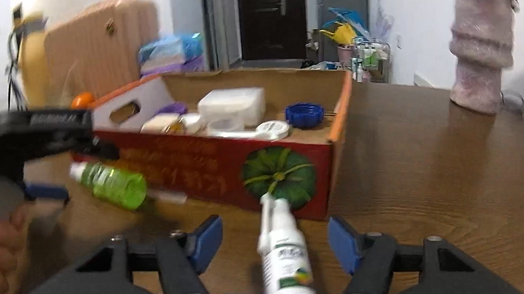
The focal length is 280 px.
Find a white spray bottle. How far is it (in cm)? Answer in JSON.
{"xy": [284, 255], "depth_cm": 15.5}
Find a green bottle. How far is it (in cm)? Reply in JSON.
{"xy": [113, 183], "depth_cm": 22.7}
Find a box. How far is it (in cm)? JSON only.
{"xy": [221, 166], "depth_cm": 21.5}
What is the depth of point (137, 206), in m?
0.237
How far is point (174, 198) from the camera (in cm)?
25.1
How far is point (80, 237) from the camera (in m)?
0.200
